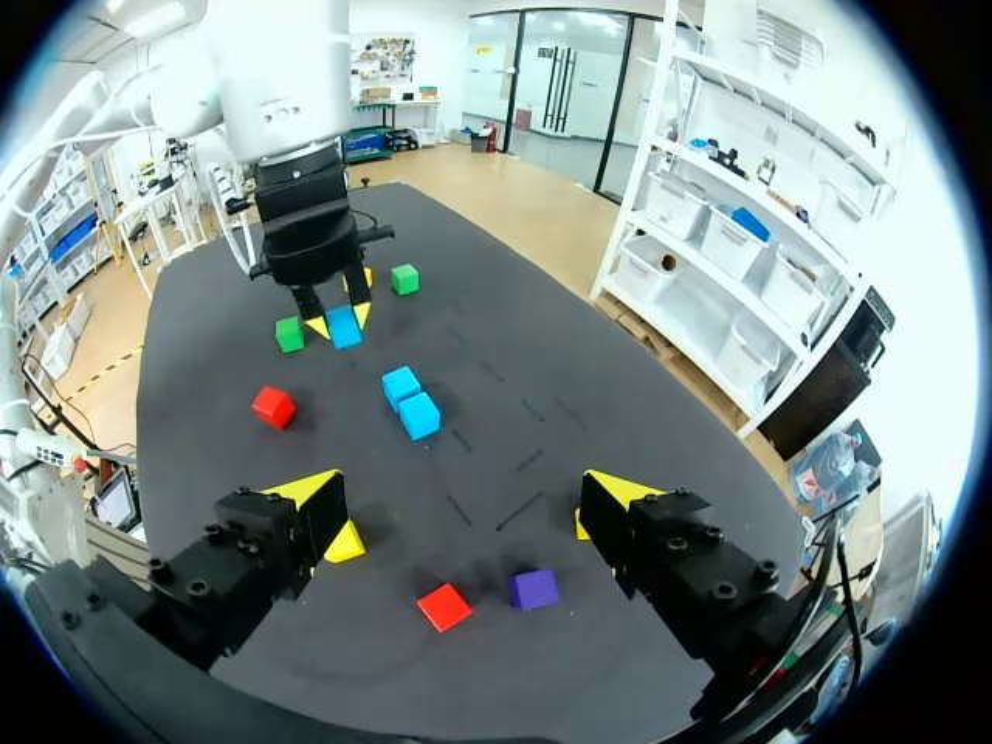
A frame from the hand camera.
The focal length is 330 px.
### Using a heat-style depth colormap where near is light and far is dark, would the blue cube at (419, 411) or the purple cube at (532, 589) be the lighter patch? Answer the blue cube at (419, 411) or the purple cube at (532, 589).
the purple cube

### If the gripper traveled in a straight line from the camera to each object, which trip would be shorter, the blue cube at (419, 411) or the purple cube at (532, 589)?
the purple cube

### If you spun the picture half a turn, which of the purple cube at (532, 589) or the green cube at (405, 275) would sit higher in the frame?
the purple cube

